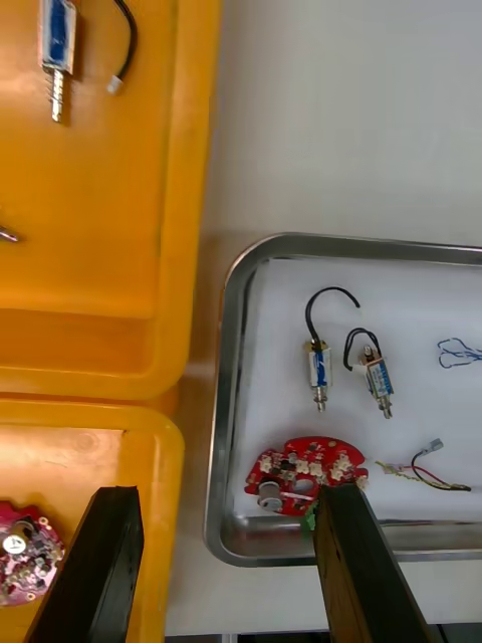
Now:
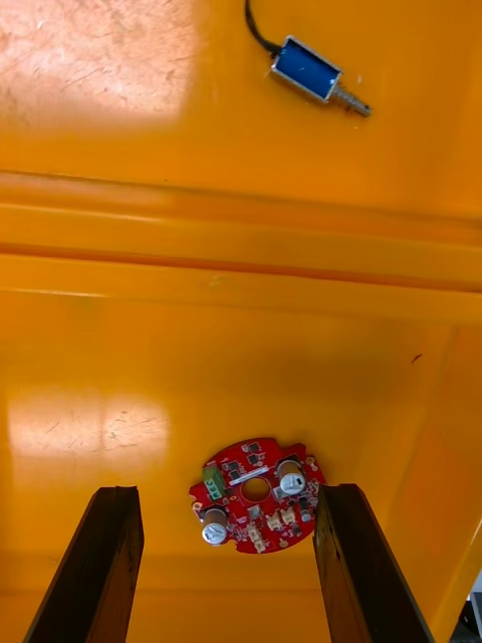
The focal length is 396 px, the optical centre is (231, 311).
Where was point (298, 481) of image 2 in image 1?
[19, 542]
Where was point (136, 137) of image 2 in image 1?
out of view
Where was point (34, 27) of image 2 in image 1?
out of view
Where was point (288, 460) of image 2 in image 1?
[22, 521]
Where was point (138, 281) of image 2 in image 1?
out of view
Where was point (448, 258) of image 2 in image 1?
[24, 377]
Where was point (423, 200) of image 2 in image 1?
[95, 306]
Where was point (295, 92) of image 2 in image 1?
out of view
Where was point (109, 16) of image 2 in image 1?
out of view
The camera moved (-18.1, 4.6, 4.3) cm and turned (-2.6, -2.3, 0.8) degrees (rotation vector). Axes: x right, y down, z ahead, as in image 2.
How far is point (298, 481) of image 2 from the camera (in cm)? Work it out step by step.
Match in image 1: (19, 542)
Lens distortion: small
With the camera's turn undone = (19, 542) rotated by (2.6, 2.3, -0.8) degrees = (47, 517)
Shift in x = 47 - 298 = -251 px
Pixels from centre = 47 - 231 = -184 px
Depth = (focal length * move right - pixels from centre * move ahead) / shift = (396 * (-18.1) - (-184) * 4.3) / (-251) = (-7167.6 - (-791.2)) / (-251) = -6376.4 / (-251) = 25.4 cm
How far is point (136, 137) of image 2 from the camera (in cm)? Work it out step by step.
Match in image 1: out of view, so can't triangulate
Depth by eye ≈ 19.1 cm
